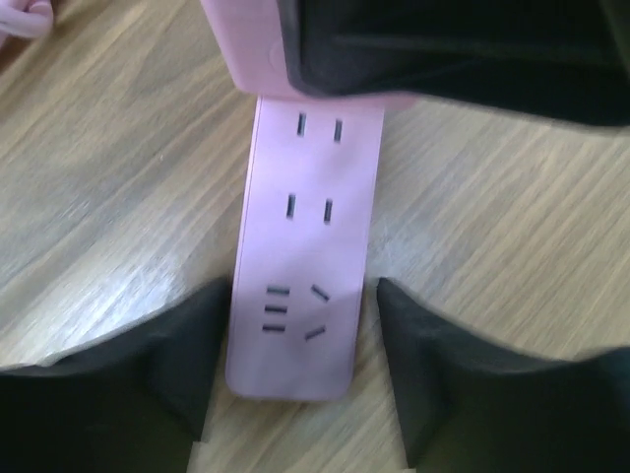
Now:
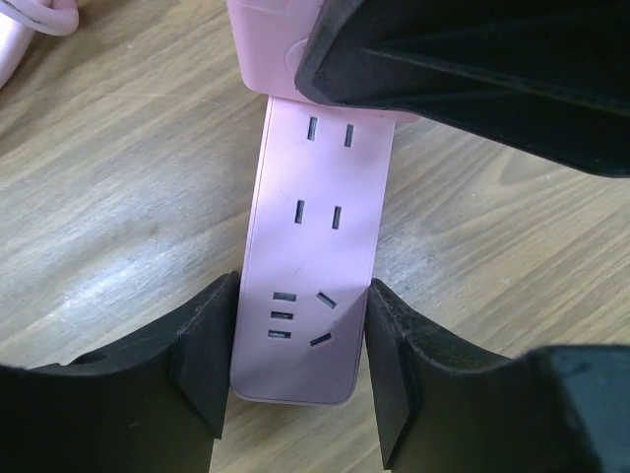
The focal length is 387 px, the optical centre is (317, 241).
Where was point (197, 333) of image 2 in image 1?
on the gripper
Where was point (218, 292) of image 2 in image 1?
on the gripper
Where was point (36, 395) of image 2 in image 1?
on the gripper
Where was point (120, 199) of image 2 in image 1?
out of view
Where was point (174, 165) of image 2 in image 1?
out of view
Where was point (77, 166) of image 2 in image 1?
out of view
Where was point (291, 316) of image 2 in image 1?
moved
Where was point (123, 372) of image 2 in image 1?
on the gripper
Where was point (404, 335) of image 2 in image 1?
on the gripper
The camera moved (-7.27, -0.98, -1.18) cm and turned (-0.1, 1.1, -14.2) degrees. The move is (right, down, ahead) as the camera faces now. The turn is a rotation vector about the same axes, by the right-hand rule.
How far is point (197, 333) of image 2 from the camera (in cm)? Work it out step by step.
Match in image 1: it moves with the camera, so can't triangulate
Depth ≈ 9.8 cm
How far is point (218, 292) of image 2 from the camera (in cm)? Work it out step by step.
Match in image 1: it moves with the camera, so can't triangulate
Depth ≈ 12.5 cm
